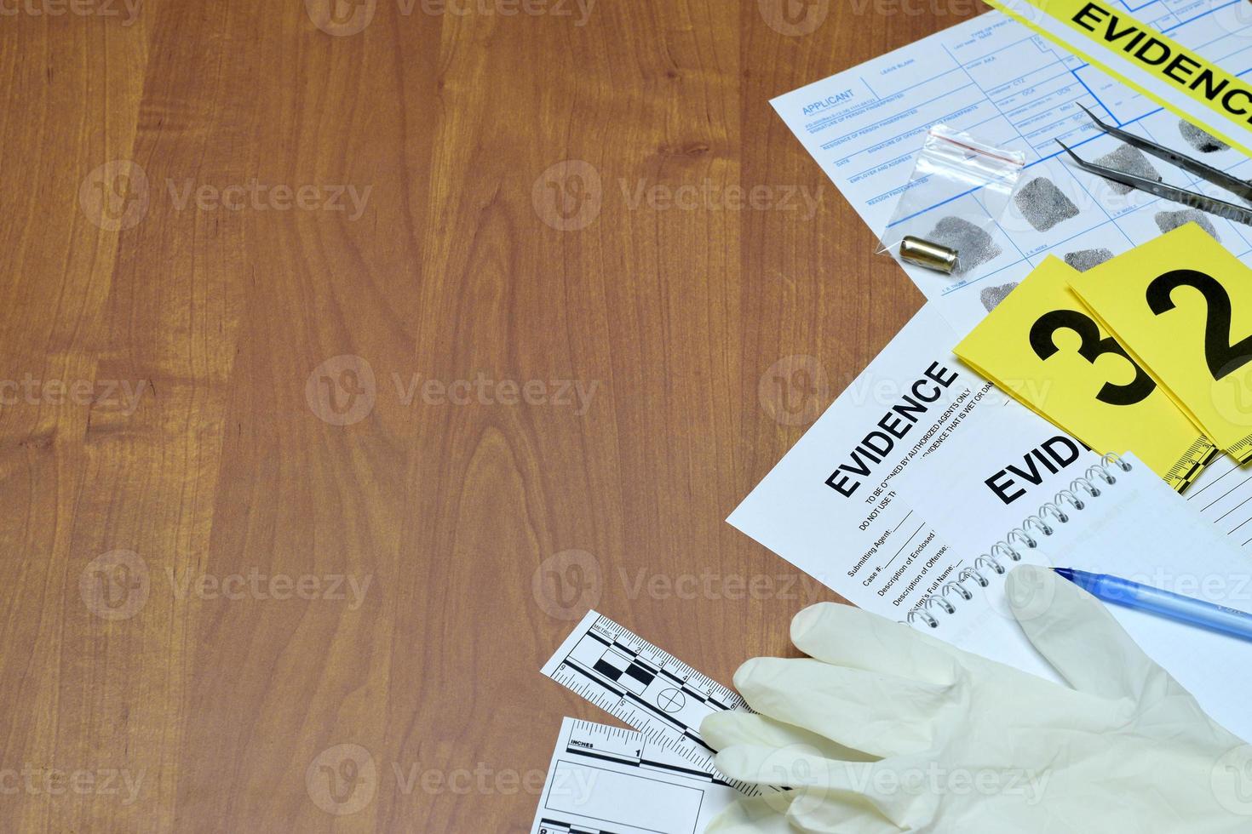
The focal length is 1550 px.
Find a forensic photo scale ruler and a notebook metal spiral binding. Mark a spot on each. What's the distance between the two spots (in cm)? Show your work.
Forensic photo scale ruler: pixel (645, 692), depth ≈ 53.9 cm
Notebook metal spiral binding: pixel (1020, 539), depth ≈ 55.7 cm
Difference in the image plane ≈ 14.5 cm
Depth difference = 55.7 − 53.9 = 1.8 cm
Total distance = √(difference in the image plane² + depth difference²) = √(14.5² + 1.8²) = 14.6 cm
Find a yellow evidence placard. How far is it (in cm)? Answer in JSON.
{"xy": [1083, 376], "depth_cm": 57.8}
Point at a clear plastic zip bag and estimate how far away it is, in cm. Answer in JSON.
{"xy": [953, 200], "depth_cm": 61.5}
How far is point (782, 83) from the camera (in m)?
0.64
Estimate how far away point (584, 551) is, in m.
0.56
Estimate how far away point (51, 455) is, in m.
0.57
